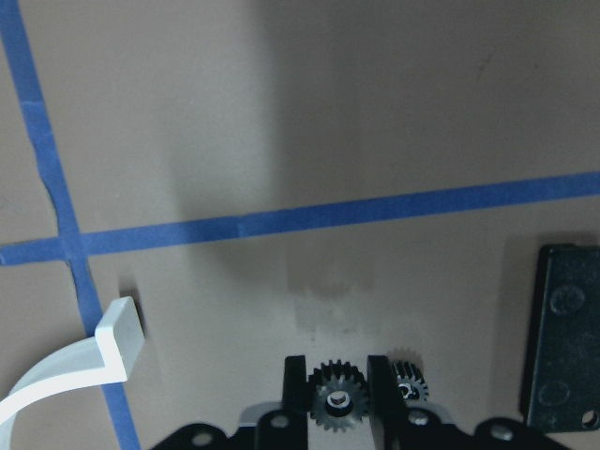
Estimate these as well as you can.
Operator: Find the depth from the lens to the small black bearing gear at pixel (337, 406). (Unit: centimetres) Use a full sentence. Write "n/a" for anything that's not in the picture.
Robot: Looking through the camera, the small black bearing gear at pixel (337, 406) is about 12.7 centimeters away.
